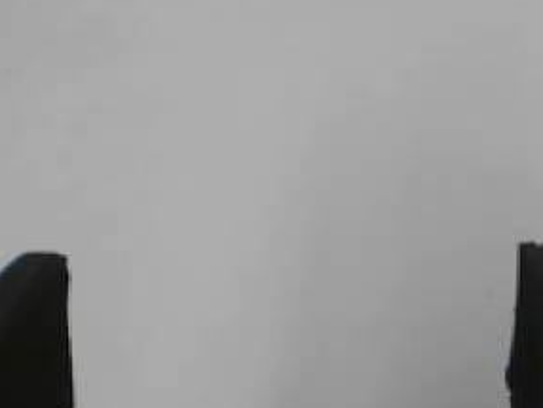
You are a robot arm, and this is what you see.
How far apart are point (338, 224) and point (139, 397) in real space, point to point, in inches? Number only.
4
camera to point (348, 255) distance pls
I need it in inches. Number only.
15
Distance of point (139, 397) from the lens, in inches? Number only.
14
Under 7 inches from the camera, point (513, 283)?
nope
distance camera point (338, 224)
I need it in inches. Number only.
15
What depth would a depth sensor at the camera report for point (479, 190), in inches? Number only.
15
